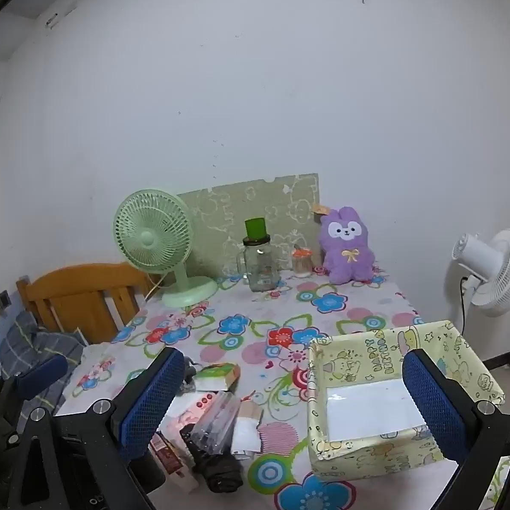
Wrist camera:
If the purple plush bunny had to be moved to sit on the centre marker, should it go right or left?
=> Left.
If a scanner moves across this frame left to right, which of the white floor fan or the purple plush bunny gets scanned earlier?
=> The purple plush bunny.
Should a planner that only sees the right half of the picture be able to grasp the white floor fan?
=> Yes.
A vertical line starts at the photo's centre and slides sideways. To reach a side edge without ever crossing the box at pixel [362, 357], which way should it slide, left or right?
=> Left.
